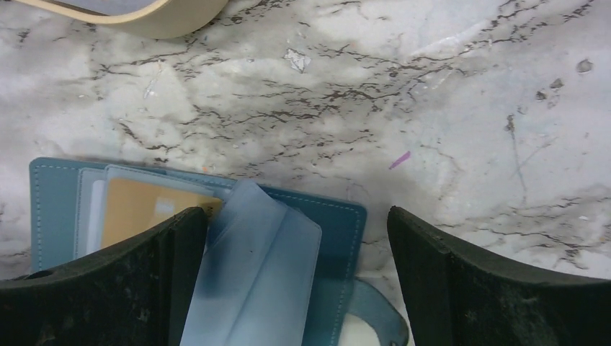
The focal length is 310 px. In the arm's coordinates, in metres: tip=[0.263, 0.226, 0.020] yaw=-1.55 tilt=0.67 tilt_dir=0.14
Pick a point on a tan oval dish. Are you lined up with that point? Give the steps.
Tan oval dish: pixel (171, 18)
Where the gripper would land if lowered vertically: (296, 214)
Gap right in the picture ≈ -0.038 m
Gap up in the picture ≈ 0.082 m
Picture right, in the arm's axes = (cos(yaw), sin(yaw)) = (cos(-1.55), sin(-1.55)) = (0.021, -1.000)
Picture up, in the arm's axes = (-sin(yaw), cos(yaw)) = (1.000, 0.021)
Move = gap right × picture right + gap up × picture up = -0.038 × (0.021, -1.000) + 0.082 × (1.000, 0.021) = (0.081, 0.040) m
Target = tip + move = (0.263, 0.226) + (0.081, 0.040) = (0.344, 0.266) m
Length of the move = √(0.081² + 0.040²) = 0.090 m
Lined up (within 0.02 m)? 0.090 ≥ 0.02, so no
